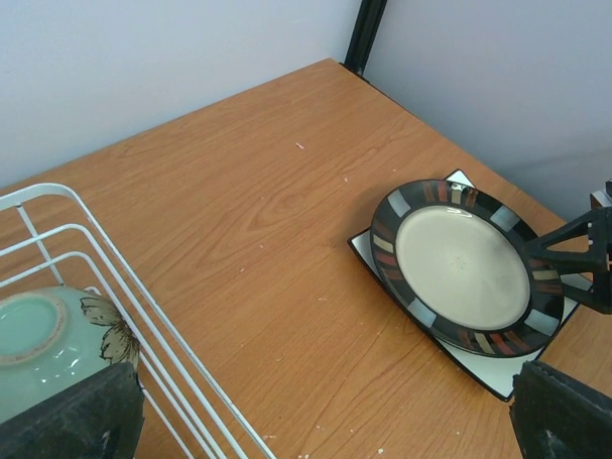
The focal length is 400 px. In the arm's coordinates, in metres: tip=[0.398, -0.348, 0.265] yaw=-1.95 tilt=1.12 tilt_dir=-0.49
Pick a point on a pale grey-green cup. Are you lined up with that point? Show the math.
Pale grey-green cup: pixel (40, 338)
Where the gripper would land if lowered vertically: below the image
Error right in the image ≈ -0.149 m
Error up in the image ≈ 0.076 m
Image right, in the arm's axes = (cos(yaw), sin(yaw)) = (cos(-1.95), sin(-1.95)) = (-0.370, -0.929)
Image up, in the arm's axes = (-sin(yaw), cos(yaw)) = (0.929, -0.370)
Move = error right × image right + error up × image up = -0.149 × (-0.370, -0.929) + 0.076 × (0.929, -0.370) = (0.126, 0.110) m
Goal = tip + move = (0.398, -0.348) + (0.126, 0.110) = (0.524, -0.238) m
Length of the move = √(0.126² + 0.110²) = 0.167 m
Lined up (within 0.02 m)? 0.167 ≥ 0.02, so no
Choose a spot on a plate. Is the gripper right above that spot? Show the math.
Plate: pixel (464, 267)
Where the gripper would land if lowered vertically: below the image
Error right in the image ≈ 0.210 m
Error up in the image ≈ 0.219 m
Image right, in the arm's axes = (cos(yaw), sin(yaw)) = (cos(-1.95), sin(-1.95)) = (-0.370, -0.929)
Image up, in the arm's axes = (-sin(yaw), cos(yaw)) = (0.929, -0.370)
Move = error right × image right + error up × image up = 0.210 × (-0.370, -0.929) + 0.219 × (0.929, -0.370) = (0.126, -0.276) m
Goal = tip + move = (0.398, -0.348) + (0.126, -0.276) = (0.524, -0.624) m
Length of the move = √(0.126² + (-0.276)²) = 0.303 m
Lined up (within 0.02 m)? 0.303 ≥ 0.02, so no
